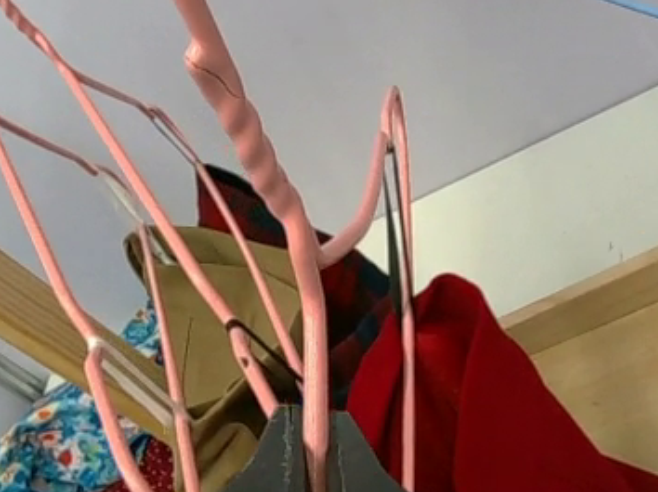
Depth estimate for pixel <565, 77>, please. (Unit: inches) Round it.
About 32 inches.
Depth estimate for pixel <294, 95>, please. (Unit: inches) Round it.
About 33 inches.
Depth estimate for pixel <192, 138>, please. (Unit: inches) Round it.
About 34 inches.
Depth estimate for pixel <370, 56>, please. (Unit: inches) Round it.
About 32 inches.
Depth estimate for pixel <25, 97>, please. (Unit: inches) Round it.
About 33 inches.
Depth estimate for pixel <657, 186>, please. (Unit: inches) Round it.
About 28 inches.
